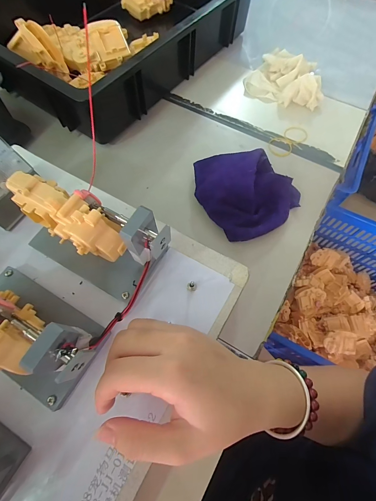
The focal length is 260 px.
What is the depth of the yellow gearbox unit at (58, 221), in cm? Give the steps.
Edges: (14, 172), (124, 253)
True size ≈ 10.7 cm
Size in pixels = √((124 - 14)² + (253 - 172)²) = 137 px
Depth = focal length × true size / size in pixels = 260 × 10.7 / 137 = 20.3 cm
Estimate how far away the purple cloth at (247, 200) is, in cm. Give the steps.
Edges: (216, 155), (259, 237)
True size ≈ 12.3 cm
Size in pixels = √((259 - 216)² + (237 - 155)²) = 93 px
Depth = focal length × true size / size in pixels = 260 × 12.3 / 93 = 34.4 cm
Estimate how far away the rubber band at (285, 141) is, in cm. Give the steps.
Edges: (270, 152), (305, 129)
True size ≈ 6.5 cm
Size in pixels = √((305 - 270)² + (152 - 129)²) = 42 px
Depth = focal length × true size / size in pixels = 260 × 6.5 / 42 = 40.2 cm
